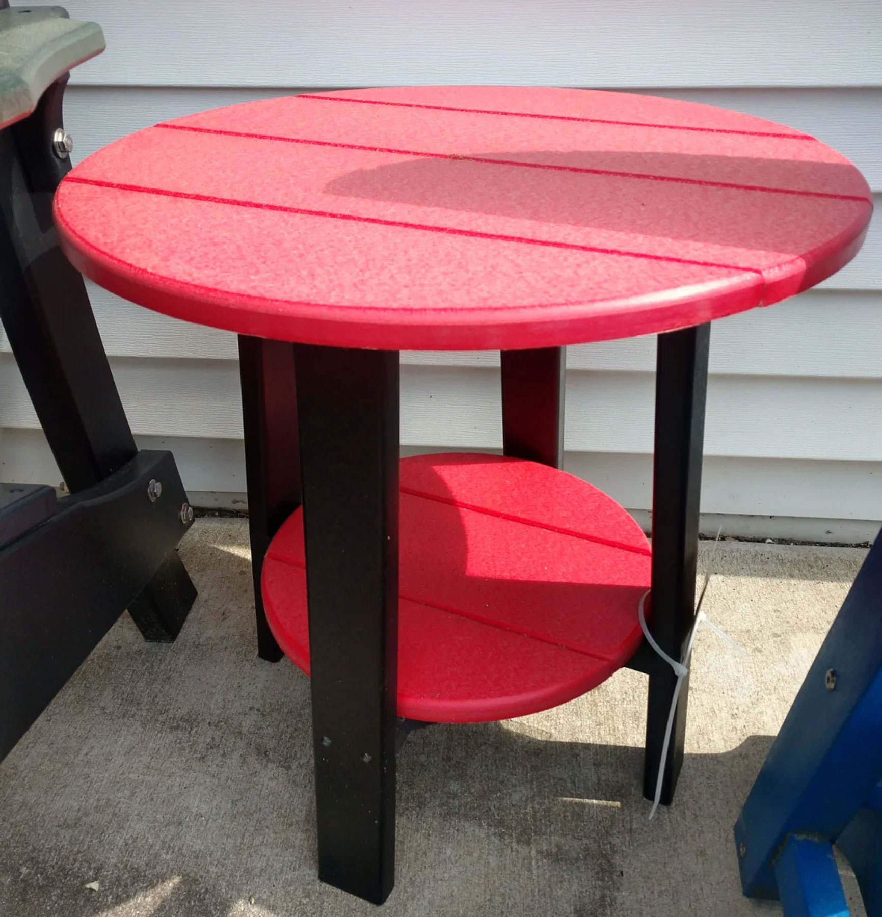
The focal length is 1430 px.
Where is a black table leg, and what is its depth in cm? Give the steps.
Location: (354, 606)
Endpoints: (345, 349), (358, 895)
Size in pixels = √((358 - 345)² + (895 - 349)²) = 546 px
Physical size ≈ 37.0 cm
Distance = focal length · physical size / size in pixels = 1430 · 37.0 / 546 = 96.9 cm
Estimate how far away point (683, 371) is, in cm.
100.3
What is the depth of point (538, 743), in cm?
126.4
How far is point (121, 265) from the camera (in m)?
0.839
